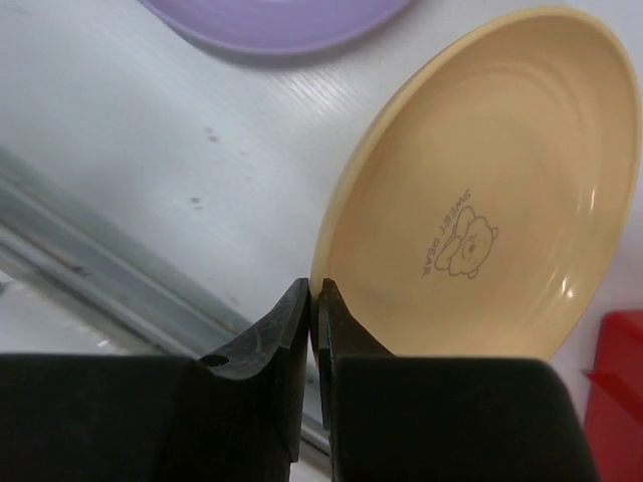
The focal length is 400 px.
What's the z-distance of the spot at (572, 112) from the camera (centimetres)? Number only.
18.6
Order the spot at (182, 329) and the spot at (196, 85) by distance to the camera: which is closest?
spot at (196, 85)
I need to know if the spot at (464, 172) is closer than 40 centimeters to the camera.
Yep
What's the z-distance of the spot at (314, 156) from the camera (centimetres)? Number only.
23.4
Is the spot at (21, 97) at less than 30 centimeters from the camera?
Yep
